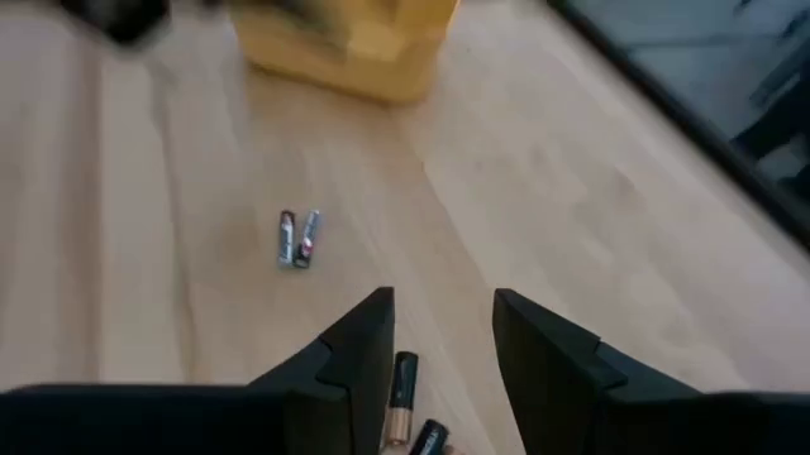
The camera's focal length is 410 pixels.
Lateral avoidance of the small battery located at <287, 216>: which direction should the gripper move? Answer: Right
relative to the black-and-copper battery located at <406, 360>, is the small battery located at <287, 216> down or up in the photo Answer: Up
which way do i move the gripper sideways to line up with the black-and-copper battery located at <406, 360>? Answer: Left
